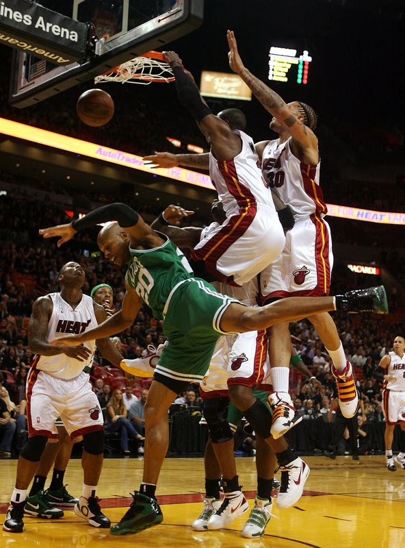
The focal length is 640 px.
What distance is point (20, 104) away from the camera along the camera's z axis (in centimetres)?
746

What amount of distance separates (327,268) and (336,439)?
36.4 feet

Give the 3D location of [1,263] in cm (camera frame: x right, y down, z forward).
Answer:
(-598, -31, 1898)

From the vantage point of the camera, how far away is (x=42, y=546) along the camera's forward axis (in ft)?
12.9

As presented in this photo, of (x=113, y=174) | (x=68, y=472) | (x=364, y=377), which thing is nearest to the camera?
(x=68, y=472)

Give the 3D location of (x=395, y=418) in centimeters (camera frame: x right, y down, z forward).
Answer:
(356, 267, 1181)

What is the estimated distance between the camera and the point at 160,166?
5.42m

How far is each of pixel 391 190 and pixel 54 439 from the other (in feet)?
103

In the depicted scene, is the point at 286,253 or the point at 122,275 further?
the point at 122,275

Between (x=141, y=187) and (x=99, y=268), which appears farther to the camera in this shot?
(x=141, y=187)

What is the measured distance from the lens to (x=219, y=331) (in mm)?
4160

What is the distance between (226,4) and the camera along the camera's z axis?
2595 cm

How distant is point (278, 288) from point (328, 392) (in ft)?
41.3

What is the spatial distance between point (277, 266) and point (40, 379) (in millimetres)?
2162

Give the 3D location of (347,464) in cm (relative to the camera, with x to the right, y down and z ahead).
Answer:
(293, 383, 1290)

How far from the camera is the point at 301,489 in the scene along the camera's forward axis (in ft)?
14.8

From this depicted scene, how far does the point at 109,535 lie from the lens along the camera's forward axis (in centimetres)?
438

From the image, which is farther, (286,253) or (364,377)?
(364,377)

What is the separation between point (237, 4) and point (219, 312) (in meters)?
24.6

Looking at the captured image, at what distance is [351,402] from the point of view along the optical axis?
16.8ft

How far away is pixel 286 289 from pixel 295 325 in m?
18.6

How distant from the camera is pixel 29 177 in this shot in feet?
80.5

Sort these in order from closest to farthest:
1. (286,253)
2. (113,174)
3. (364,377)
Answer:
1. (286,253)
2. (364,377)
3. (113,174)
